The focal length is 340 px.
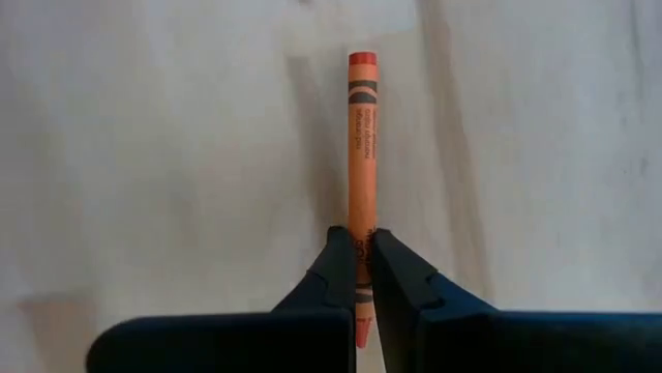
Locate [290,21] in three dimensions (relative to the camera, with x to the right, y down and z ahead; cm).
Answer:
(-1.5, -5.3, 10.6)

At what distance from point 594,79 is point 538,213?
4.4cm

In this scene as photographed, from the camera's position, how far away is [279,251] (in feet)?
0.40

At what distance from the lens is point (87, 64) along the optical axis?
115mm

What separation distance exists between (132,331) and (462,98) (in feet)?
0.34

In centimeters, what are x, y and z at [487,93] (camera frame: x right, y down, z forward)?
(4.7, -2.9, 10.5)

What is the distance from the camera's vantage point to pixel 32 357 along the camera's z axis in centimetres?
14.0

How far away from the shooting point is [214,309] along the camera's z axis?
12.7cm

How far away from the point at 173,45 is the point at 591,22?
13.1 cm

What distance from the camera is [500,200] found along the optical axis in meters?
0.11

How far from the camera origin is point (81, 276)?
131mm

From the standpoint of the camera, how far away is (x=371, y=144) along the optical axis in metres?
0.10

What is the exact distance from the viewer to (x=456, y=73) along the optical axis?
10.4 cm

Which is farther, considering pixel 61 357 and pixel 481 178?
pixel 61 357

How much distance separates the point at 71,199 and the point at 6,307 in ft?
0.19

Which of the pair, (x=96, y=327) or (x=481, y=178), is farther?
(x=96, y=327)

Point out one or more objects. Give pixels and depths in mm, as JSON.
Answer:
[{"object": "orange crayon", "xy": [361, 146], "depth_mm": 98}]
